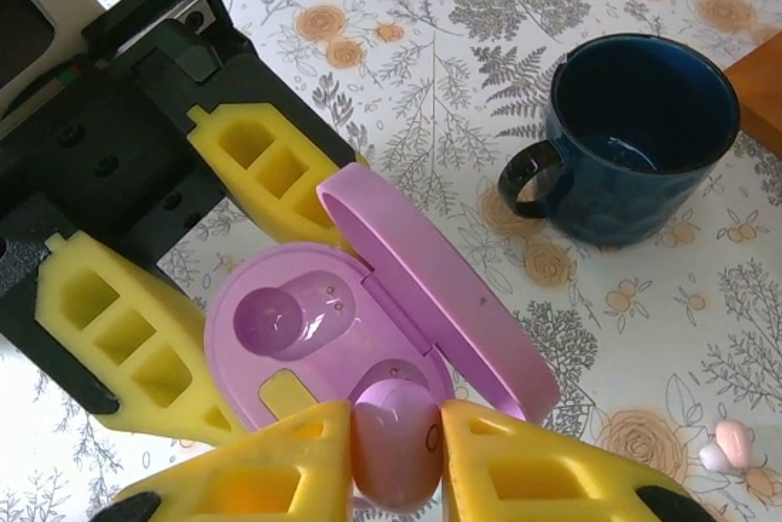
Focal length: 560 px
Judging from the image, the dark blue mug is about 11 cm long.
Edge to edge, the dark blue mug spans 8 cm.
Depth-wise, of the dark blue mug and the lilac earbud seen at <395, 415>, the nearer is the lilac earbud.
